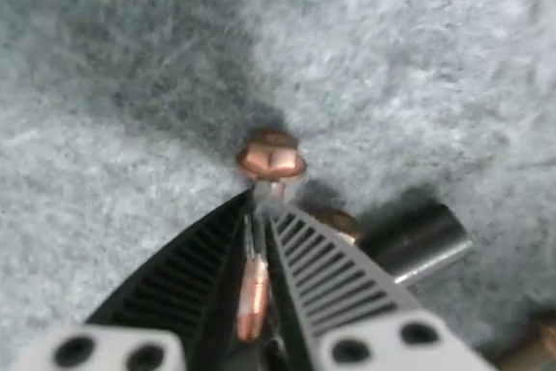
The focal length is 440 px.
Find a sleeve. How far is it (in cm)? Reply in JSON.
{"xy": [418, 240], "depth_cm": 13.4}
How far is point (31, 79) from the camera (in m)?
0.122
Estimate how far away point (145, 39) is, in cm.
12.1
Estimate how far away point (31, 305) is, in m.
0.143
